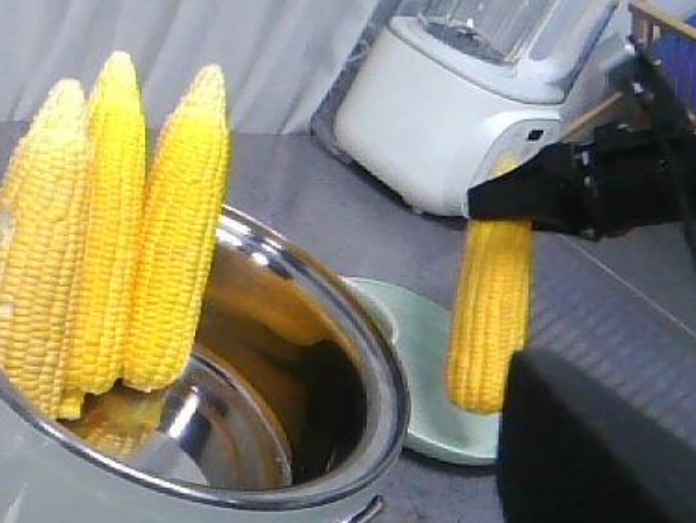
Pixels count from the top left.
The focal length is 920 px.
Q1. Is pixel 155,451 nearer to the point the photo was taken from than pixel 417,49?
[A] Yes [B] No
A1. A

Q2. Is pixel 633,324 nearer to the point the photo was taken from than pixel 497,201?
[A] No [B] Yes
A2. A

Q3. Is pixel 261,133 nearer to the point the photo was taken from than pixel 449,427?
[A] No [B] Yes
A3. A

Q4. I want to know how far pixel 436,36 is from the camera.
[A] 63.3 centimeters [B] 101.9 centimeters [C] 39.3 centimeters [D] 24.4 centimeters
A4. B

